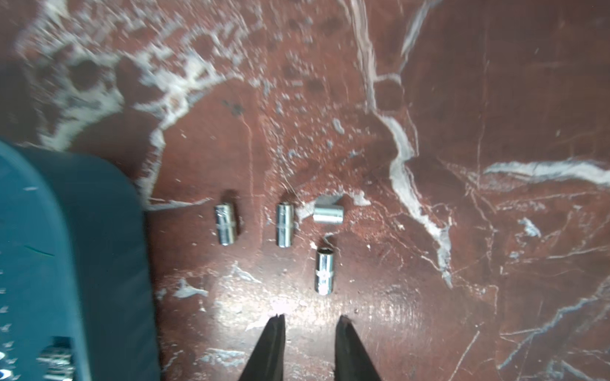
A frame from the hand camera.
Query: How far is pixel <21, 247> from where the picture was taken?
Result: 7.5 inches from the camera.
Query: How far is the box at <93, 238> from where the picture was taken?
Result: 4.9 inches from the camera.
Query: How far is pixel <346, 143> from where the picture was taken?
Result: 6.3 inches from the camera.
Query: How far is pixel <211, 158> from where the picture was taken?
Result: 6.7 inches from the camera.
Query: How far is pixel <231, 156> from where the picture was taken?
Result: 6.7 inches from the camera.
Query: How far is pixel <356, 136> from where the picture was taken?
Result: 6.3 inches from the camera.
